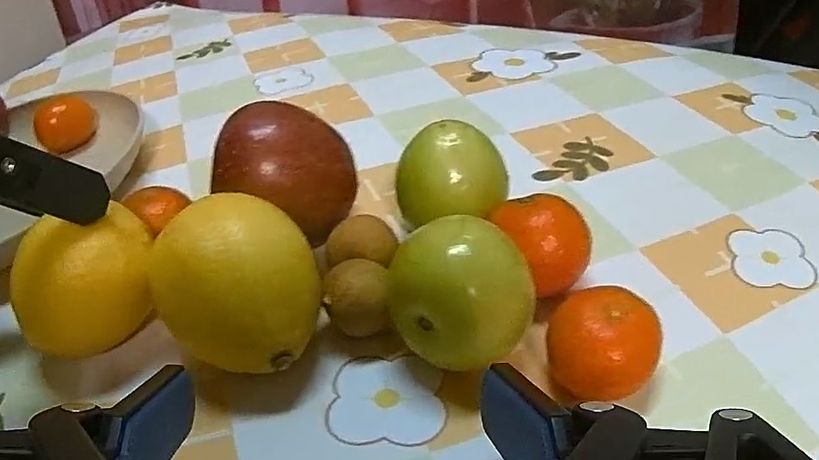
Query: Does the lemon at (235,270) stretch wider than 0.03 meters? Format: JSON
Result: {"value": true}
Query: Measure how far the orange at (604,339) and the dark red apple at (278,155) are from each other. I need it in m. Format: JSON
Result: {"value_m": 0.134}
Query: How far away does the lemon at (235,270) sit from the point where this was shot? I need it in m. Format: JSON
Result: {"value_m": 0.196}
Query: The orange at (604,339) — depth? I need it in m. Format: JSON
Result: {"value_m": 0.173}
